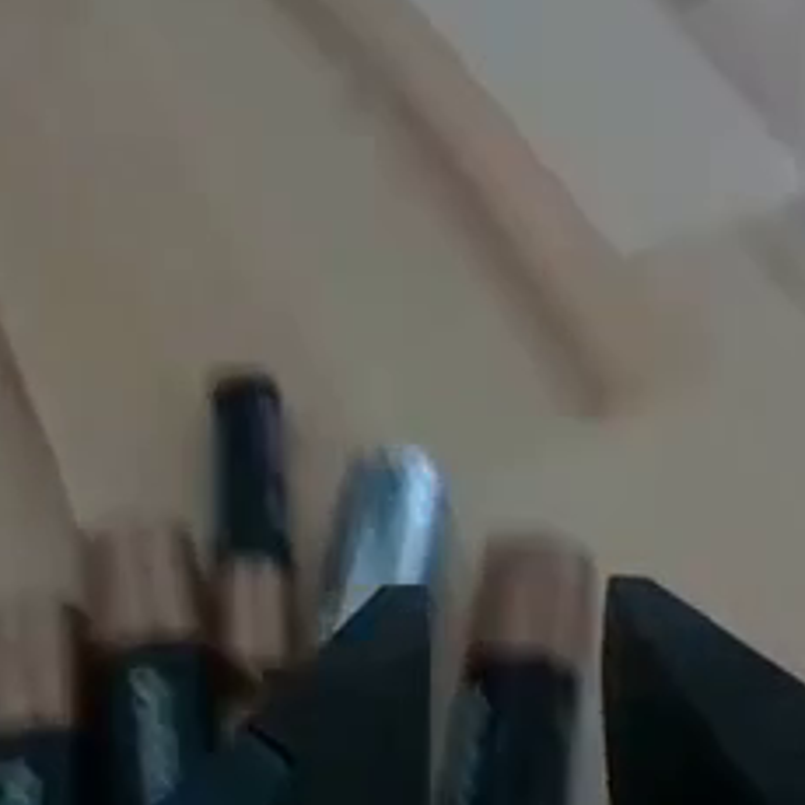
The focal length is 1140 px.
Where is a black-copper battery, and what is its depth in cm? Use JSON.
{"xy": [152, 687], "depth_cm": 12.6}
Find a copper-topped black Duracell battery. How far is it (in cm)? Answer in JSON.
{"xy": [533, 628], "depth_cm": 13.5}
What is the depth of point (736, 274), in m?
0.180
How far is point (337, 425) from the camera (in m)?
0.162
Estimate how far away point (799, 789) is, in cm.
6.6
